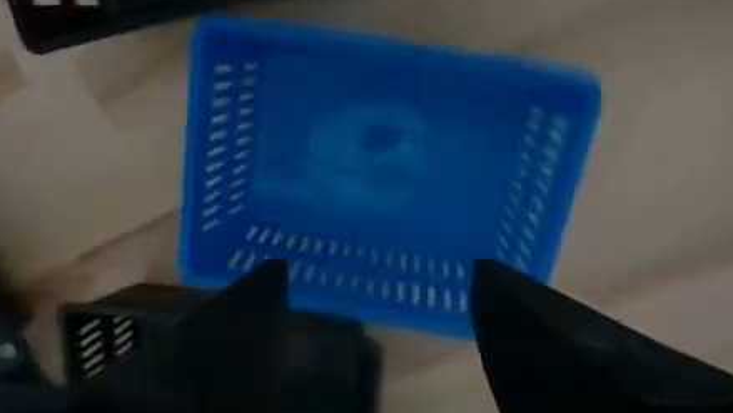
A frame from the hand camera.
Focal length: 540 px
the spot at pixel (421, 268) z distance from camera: 27 centimetres
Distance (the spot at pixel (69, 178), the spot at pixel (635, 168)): 29 centimetres
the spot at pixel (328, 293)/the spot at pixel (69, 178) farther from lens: The spot at pixel (69, 178)
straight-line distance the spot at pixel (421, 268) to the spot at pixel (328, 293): 6 centimetres
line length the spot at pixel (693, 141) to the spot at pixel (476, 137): 10 centimetres
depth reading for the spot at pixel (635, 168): 26 centimetres
